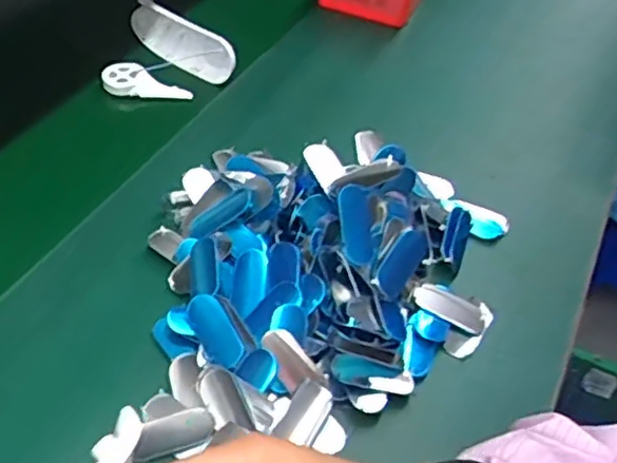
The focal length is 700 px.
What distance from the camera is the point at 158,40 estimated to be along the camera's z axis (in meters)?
0.762

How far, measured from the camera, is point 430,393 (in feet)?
1.685

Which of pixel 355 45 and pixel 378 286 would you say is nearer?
pixel 378 286

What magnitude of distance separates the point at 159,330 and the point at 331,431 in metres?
0.139

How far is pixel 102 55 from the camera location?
195.1cm

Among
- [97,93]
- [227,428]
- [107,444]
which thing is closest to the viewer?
[107,444]

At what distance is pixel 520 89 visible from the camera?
81.6cm

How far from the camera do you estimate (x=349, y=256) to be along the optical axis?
19.43 inches

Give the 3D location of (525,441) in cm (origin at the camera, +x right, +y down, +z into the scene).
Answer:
(11.1, 10.7, 36.6)

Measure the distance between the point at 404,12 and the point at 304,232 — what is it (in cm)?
40.6

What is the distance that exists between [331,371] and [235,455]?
20.5cm

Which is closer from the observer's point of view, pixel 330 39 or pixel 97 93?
pixel 97 93

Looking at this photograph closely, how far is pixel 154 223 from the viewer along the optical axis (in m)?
0.585

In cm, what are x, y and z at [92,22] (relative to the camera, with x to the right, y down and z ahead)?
(-59.2, -57.2, 186.7)

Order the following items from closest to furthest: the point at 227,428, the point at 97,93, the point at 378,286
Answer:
the point at 227,428
the point at 378,286
the point at 97,93

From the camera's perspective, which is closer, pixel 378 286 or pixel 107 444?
pixel 107 444

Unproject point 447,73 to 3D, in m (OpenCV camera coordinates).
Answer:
(0.164, -0.187, 0.838)

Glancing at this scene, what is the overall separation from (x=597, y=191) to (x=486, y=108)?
0.699ft

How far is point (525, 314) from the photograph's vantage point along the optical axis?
554 millimetres

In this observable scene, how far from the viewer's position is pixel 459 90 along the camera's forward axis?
837mm

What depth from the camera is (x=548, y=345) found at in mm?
538

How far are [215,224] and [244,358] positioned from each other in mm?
127

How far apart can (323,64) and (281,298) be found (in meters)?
0.440
